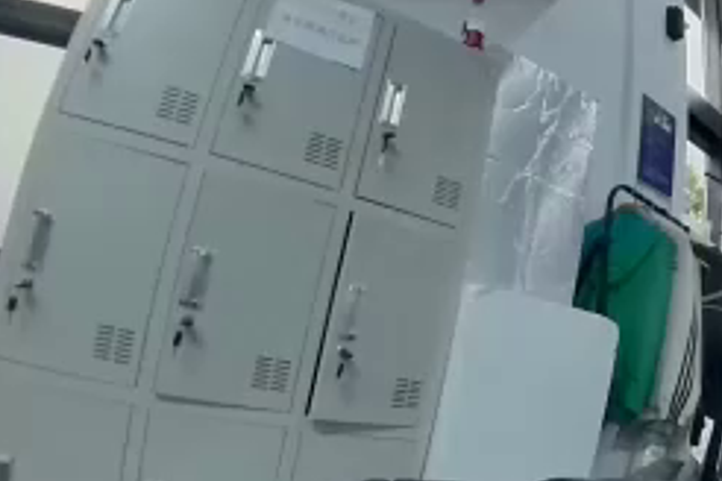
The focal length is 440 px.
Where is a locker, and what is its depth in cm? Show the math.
Position in the image: (256, 244)
Endpoints: (226, 404), (263, 184)
Span in pixels = √((263 − 226)² + (404 − 184)²) = 223 px
Actual span ≈ 42.0 cm
Depth = focal length × actual span / span in pixels = 440 × 42.0 / 223 = 82.9 cm
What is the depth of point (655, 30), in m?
2.020
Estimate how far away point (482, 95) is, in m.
1.009
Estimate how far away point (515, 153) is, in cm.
114.1
